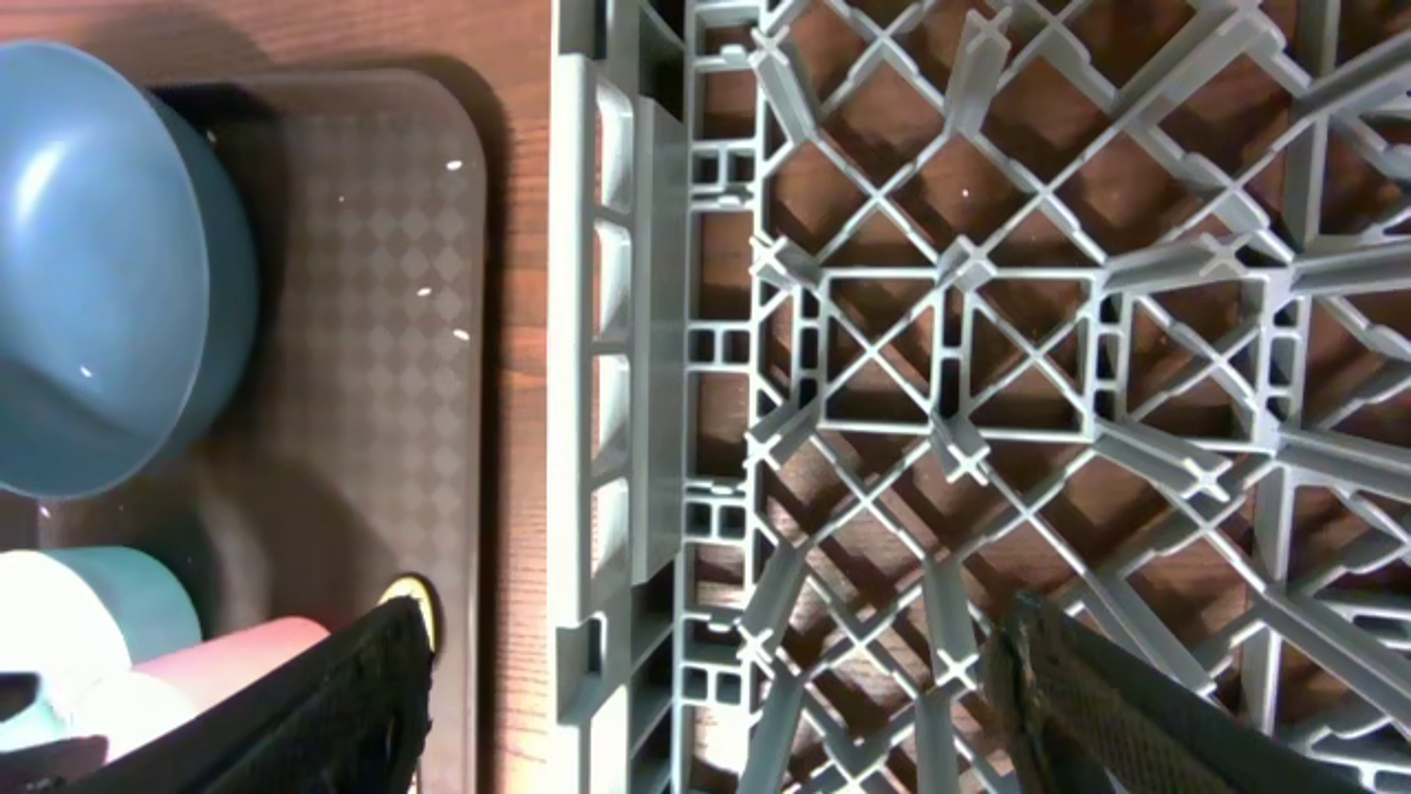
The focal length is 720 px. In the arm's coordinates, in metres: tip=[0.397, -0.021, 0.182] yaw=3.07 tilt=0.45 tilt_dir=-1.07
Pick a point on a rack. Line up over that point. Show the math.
Rack: pixel (640, 331)
Going straight down, the gripper lands at: (824, 461)
Gap right in the image ≈ -0.055 m
Gap up in the image ≈ 0.047 m
Image right, in the arm's axes = (cos(yaw), sin(yaw)) = (cos(3.07), sin(3.07)) = (-0.997, 0.072)
Image up, in the arm's axes = (-sin(yaw), cos(yaw)) = (-0.072, -0.997)
Move = gap right · image right + gap up · image up = -0.055 · (-0.997, 0.072) + 0.047 · (-0.072, -0.997) = (0.051, -0.051) m
New position = tip + move = (0.397, -0.021) + (0.051, -0.051) = (0.448, -0.072) m
Distance to move = √(0.051² + (-0.051)²) = 0.072 m
Already lined up (within 0.02 m)? 0.072 ≥ 0.02, so no
